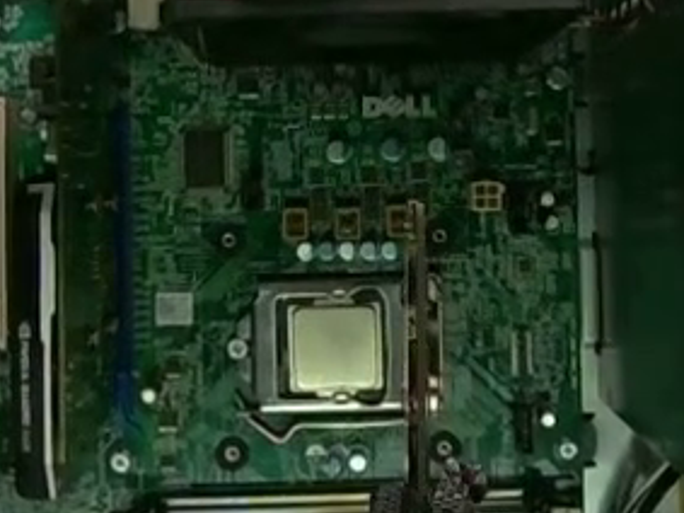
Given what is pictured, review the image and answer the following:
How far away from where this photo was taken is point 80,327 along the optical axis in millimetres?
288

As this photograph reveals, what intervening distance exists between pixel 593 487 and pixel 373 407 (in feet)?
0.29

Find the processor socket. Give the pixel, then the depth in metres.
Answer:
(329,349), 0.341 metres

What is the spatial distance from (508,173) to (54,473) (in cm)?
17.9

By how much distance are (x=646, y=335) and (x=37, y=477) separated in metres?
0.18

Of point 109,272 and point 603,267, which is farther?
point 603,267

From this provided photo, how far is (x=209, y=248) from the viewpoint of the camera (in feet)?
1.13

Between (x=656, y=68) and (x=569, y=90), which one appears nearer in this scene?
(x=656, y=68)

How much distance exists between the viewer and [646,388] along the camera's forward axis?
0.989 feet

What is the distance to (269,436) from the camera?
1.135 feet

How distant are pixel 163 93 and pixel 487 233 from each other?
12.6 centimetres

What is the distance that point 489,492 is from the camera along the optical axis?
0.35m

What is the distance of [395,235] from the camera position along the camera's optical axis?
1.110 ft

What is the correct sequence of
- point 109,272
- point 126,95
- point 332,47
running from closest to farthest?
point 332,47
point 109,272
point 126,95

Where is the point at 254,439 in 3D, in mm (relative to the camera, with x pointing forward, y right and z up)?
(350, -31, -64)

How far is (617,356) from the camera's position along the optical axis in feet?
1.09

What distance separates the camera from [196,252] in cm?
34.4

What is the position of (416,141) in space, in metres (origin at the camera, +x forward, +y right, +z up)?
(0.341, 0.027, 0.041)
